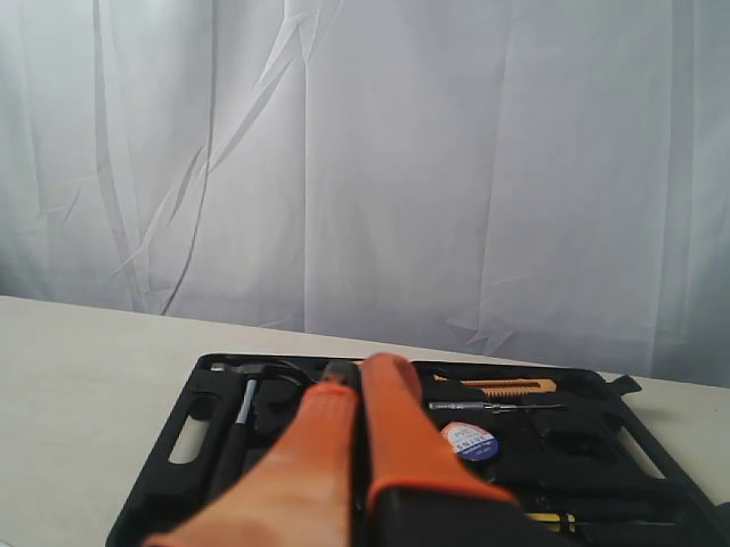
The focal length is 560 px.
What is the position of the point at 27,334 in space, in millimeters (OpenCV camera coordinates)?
(-415, 106, 702)

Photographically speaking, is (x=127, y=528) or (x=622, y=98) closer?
(x=127, y=528)

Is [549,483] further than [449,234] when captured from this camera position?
No

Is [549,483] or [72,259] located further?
[72,259]

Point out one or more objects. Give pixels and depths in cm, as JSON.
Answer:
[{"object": "open black tool case", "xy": [184, 480], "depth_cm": 41.6}]

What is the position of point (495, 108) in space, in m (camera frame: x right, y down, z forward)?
(0.161, -0.171, 0.688)

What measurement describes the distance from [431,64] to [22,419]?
0.58 metres

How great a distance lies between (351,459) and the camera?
0.09 meters

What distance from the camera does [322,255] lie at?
2.573 ft

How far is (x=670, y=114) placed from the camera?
654mm

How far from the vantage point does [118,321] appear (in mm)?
751

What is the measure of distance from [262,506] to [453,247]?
0.69 metres

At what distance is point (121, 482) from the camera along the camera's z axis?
1.534 feet

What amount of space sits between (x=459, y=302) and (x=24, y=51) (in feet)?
2.29

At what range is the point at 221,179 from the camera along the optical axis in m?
0.78

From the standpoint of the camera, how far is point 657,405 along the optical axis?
2.063 ft

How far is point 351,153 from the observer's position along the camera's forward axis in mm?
737

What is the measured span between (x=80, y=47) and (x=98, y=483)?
1.915 ft
